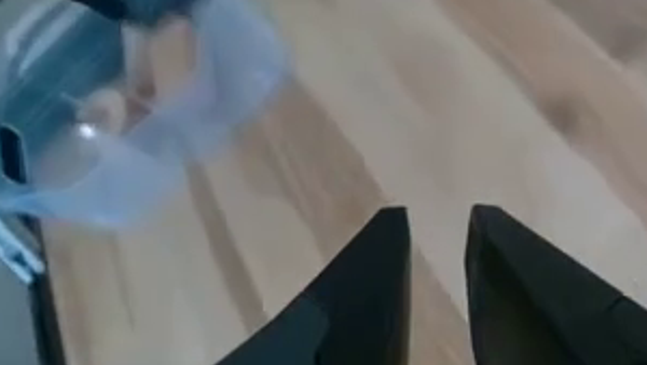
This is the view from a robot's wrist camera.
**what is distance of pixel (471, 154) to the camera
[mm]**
Approximately 347 mm.

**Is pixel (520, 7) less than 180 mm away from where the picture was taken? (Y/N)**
N.

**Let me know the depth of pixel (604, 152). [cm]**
Approximately 30.8 cm.

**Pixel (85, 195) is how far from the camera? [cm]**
Approximately 44.6 cm.

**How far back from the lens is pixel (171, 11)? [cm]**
Approximately 48.5 cm.

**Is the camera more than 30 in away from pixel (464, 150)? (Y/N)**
N.

